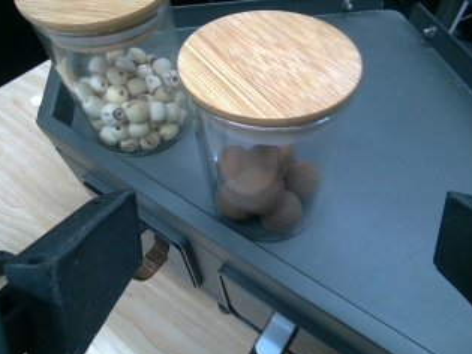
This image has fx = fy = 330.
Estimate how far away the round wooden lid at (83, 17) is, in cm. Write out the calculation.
Actual size ≈ 5.0 cm
Endpoints: (24, 17), (149, 17)
Size in pixels = 149 - 24 = 125 px
Depth = focal length · actual size / size in pixels = 330 · 5.0 / 125 = 13.2 cm
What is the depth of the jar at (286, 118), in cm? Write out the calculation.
Actual size ≈ 5.7 cm
Endpoints: (197, 141), (343, 105)
Size in pixels = √((343 - 197)² + (141 - 105)²) = 150 px
Depth = focal length · actual size / size in pixels = 330 · 5.7 / 150 = 12.5 cm
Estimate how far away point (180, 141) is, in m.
0.209
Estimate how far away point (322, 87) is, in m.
0.109
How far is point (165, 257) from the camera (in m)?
0.242
